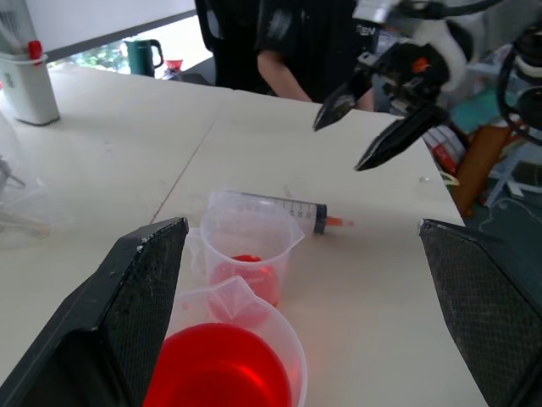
[INFO] the point at [285, 257] depth value: 0.269 m.
[INFO] the point at [163, 299] distance from viewpoint: 0.080 m.
[INFO] the point at [102, 141] vs the point at [128, 43] farther: The point at [128, 43].
[INFO] distance from camera to the point at [207, 142]: 0.511 m.
